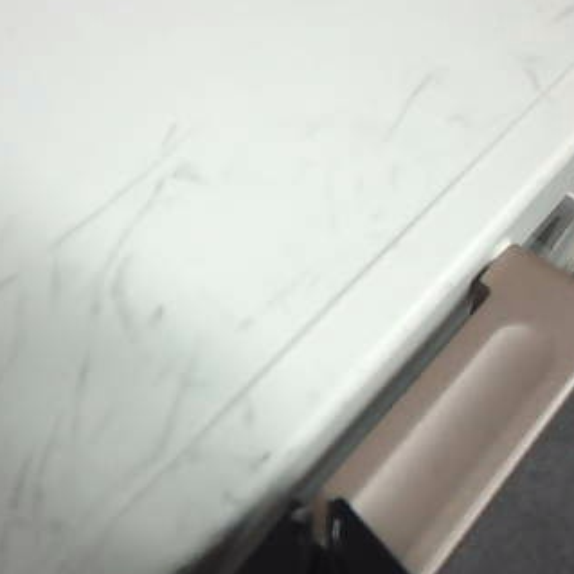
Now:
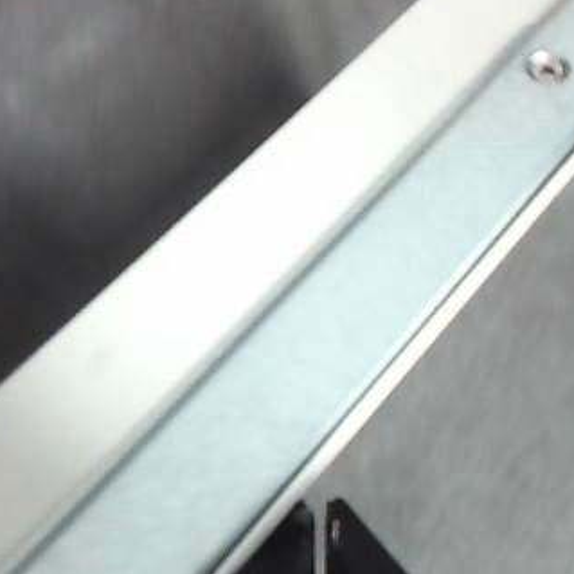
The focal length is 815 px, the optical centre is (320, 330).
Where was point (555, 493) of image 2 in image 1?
out of view
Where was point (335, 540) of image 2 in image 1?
on the gripper
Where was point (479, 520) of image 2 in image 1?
out of view
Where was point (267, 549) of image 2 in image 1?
on the gripper
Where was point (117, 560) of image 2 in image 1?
out of view
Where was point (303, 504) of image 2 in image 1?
on the gripper
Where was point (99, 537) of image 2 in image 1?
out of view
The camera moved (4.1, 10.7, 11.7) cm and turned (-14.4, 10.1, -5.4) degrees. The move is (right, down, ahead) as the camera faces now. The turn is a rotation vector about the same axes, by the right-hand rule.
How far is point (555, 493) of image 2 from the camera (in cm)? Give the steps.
Same point in image 1: out of view, so can't triangulate
Depth: about 21.9 cm
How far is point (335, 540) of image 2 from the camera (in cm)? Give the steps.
Same point in image 1: it moves with the camera, so can't triangulate
Depth: about 10.4 cm
